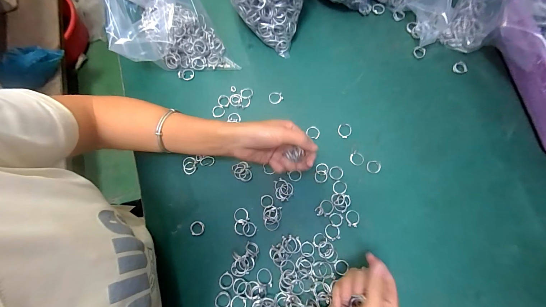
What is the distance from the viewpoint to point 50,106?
25.6cm

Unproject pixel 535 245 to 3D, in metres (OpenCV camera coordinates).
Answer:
(0.357, 0.126, 0.317)

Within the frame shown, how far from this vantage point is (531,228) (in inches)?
12.69

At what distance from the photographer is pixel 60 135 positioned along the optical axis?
25.6cm

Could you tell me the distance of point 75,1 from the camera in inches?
54.57

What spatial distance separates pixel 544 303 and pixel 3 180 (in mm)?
604

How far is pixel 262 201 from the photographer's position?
1.166ft

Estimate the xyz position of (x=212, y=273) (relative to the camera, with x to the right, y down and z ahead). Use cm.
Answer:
(-8.6, 16.9, 32.8)

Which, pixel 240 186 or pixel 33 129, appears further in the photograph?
pixel 240 186

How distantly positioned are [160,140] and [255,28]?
261mm

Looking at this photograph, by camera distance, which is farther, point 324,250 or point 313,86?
point 313,86

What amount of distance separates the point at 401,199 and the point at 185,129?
328 mm

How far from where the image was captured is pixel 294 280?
0.32 meters

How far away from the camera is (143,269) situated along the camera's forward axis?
0.765ft

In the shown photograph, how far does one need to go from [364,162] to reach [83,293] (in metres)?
0.36

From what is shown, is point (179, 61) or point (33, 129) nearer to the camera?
point (33, 129)

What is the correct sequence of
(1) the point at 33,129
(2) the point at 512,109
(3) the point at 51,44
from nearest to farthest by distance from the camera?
(1) the point at 33,129, (2) the point at 512,109, (3) the point at 51,44

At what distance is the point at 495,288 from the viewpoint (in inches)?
12.35

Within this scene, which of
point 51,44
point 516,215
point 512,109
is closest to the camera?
point 516,215

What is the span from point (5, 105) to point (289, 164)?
0.961 ft

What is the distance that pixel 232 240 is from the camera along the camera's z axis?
0.34m

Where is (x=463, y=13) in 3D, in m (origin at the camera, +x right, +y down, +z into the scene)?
(0.339, -0.249, 0.414)

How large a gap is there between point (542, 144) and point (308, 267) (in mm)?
399
